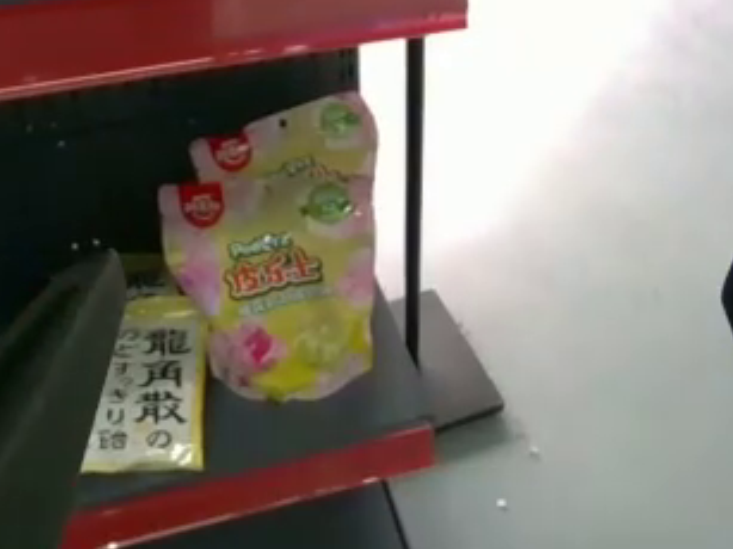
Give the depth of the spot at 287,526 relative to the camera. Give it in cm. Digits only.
102.4
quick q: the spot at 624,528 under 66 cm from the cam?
no
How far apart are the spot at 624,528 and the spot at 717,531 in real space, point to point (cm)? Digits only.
14.0
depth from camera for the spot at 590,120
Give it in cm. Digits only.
186.9
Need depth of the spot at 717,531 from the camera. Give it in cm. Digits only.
115.6
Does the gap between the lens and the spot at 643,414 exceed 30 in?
yes
